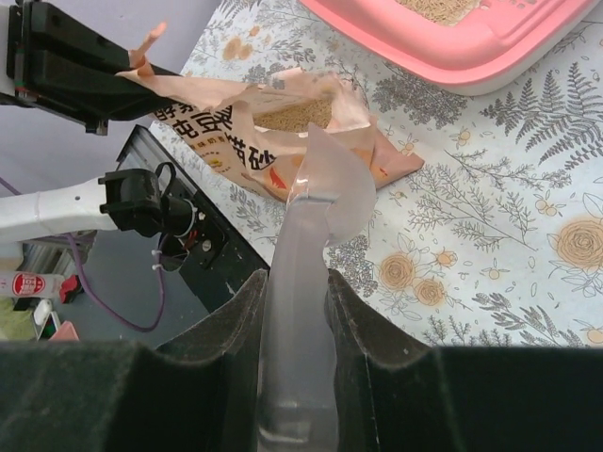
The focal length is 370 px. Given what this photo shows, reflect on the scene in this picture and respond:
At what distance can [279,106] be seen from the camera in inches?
13.15

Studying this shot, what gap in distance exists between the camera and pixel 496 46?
0.989ft

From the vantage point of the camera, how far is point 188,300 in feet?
1.964

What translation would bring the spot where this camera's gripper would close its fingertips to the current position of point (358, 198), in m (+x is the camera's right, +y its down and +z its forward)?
(0.031, -0.036, 0.044)

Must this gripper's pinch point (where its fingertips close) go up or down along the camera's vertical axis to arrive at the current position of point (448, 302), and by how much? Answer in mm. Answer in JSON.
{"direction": "down", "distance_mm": 54}

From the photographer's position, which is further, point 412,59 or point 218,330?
point 412,59

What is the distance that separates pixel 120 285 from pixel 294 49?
54.5cm

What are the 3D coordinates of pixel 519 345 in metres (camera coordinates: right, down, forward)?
(0.201, 0.106, 0.339)

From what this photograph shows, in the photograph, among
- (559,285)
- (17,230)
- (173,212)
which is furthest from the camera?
(173,212)

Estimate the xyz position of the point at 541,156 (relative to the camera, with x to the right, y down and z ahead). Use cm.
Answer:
(22.8, -7.0, 34.9)

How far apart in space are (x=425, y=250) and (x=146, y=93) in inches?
12.14

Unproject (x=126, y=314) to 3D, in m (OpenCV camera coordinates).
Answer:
(-0.331, 0.160, 0.694)

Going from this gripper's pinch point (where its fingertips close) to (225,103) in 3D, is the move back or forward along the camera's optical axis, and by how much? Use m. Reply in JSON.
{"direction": "forward", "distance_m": 0.141}

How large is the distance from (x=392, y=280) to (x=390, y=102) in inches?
8.59

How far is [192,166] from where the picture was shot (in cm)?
66.2

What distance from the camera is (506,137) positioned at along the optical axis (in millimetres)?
370

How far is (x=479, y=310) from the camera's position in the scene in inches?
13.95

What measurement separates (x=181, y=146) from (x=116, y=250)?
0.263m

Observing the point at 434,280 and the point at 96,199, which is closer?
the point at 434,280

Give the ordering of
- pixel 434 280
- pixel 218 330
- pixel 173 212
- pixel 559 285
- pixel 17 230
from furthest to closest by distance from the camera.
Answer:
1. pixel 173 212
2. pixel 17 230
3. pixel 434 280
4. pixel 559 285
5. pixel 218 330

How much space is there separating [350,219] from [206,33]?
0.691m

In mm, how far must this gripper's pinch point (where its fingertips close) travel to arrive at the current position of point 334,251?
313

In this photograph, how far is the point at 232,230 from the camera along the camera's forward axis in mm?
574

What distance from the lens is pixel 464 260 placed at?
37.1 cm

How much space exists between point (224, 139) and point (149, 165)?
470 mm

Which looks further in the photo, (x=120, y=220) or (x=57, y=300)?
(x=57, y=300)

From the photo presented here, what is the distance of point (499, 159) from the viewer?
1.212ft
